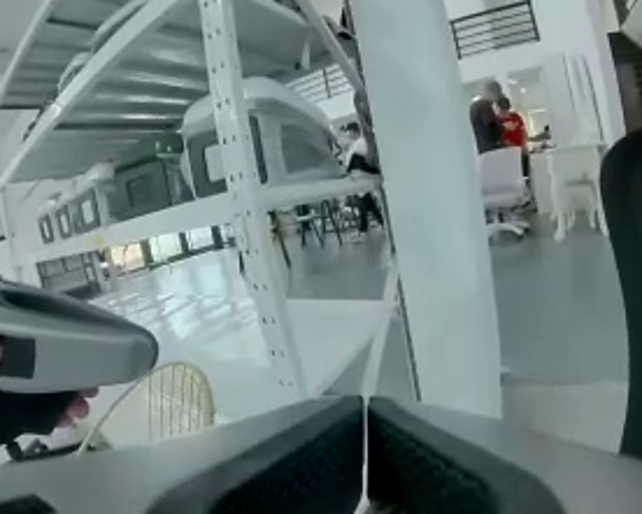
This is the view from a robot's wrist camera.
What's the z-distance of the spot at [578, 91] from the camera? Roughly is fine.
Approx. 244 centimeters.
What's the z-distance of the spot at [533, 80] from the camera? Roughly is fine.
Approx. 528 centimeters.
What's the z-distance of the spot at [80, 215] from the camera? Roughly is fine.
Approx. 125 centimeters.
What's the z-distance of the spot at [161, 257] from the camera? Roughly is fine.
Approx. 589 centimeters.
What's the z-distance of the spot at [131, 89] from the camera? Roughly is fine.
Approx. 95 centimeters.
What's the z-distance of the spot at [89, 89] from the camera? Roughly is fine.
Approx. 79 centimeters.
